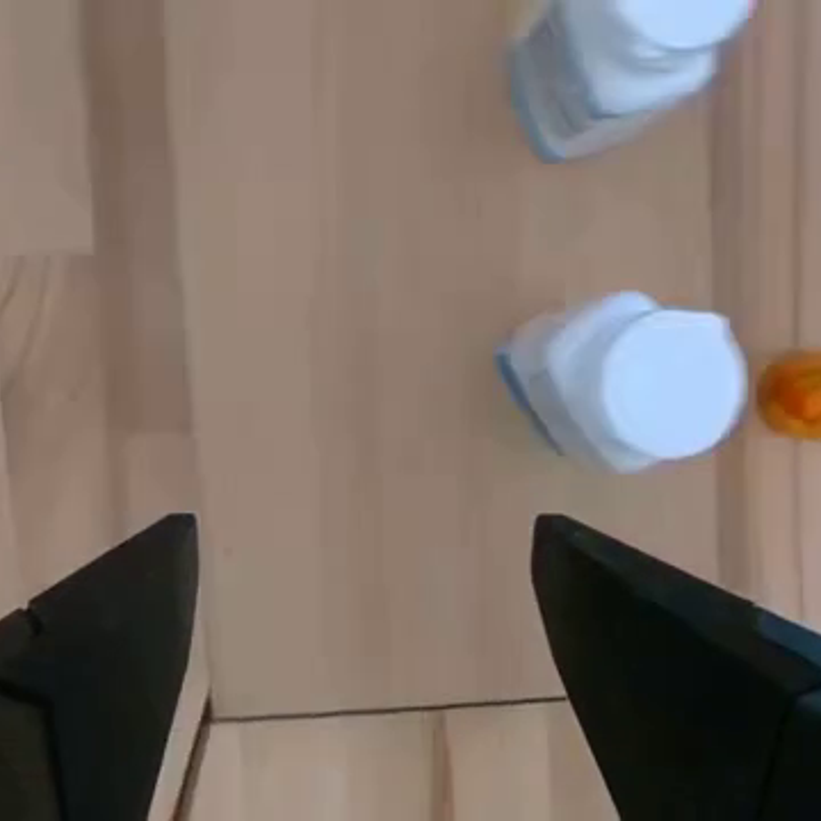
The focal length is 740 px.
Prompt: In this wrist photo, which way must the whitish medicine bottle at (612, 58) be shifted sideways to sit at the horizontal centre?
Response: left

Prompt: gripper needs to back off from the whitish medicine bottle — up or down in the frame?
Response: down

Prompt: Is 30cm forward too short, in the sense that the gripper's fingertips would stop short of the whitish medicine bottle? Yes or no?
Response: No.

